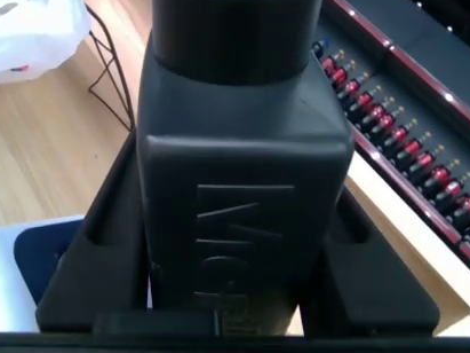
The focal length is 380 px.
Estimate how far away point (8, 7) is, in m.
0.290
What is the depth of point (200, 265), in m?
0.074
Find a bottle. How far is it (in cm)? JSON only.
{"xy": [439, 175], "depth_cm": 163.7}
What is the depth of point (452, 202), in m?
1.615
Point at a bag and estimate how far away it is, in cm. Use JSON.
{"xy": [25, 10], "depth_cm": 28.2}
